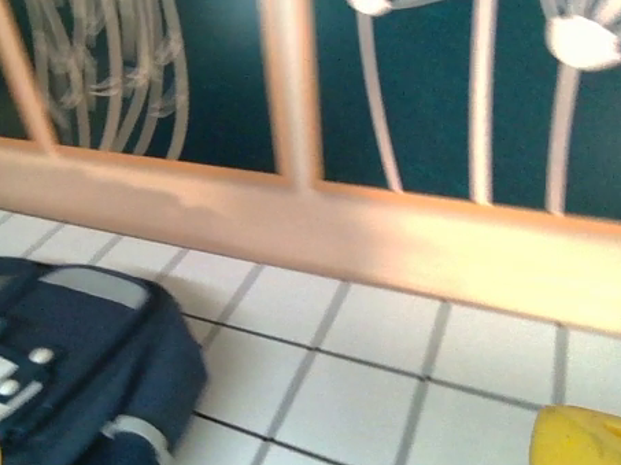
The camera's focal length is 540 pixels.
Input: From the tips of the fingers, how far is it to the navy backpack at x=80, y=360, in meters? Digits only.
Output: 0.347
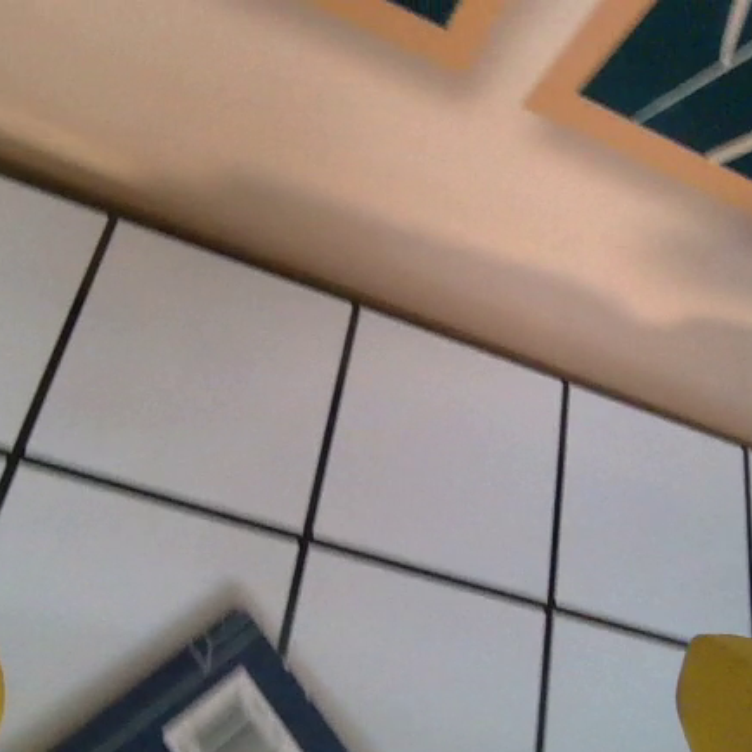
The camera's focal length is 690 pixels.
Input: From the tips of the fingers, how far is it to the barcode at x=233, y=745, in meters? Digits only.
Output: 0.135
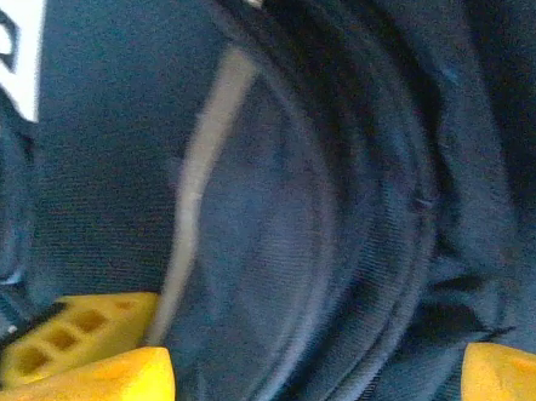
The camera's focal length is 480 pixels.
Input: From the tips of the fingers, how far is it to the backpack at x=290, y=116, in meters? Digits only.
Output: 0.058
